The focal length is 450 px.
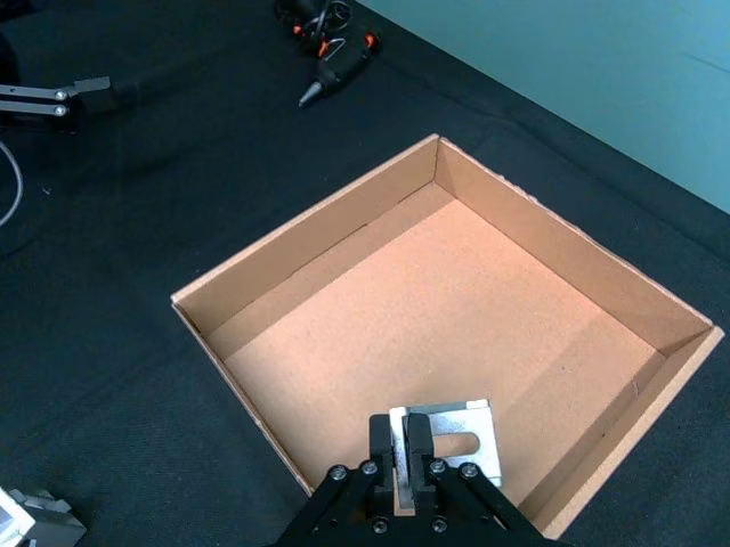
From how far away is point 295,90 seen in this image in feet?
1.317

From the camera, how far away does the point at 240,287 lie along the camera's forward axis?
264 mm

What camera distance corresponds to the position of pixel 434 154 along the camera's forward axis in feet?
1.028

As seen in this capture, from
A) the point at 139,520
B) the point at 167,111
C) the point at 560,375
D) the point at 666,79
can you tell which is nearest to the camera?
the point at 139,520

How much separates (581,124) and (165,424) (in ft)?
2.240

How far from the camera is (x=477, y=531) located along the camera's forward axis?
0.103 meters

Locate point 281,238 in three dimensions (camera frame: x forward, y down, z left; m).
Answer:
(0.263, -0.021, 0.048)

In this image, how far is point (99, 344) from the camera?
266mm

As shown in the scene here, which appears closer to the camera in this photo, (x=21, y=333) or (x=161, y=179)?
(x=21, y=333)

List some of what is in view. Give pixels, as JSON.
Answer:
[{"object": "angle iron", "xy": [461, 431]}]

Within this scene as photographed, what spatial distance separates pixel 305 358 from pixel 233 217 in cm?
12.5

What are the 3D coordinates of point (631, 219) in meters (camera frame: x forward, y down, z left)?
(0.314, -0.039, -0.188)

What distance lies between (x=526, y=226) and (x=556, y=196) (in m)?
0.059

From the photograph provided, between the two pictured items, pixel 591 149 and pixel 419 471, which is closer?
pixel 419 471

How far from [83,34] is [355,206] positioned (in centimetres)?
39.0

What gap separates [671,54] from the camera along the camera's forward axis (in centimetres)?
52.5

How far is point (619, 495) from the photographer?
0.218 metres

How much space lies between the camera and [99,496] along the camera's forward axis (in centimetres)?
22.0
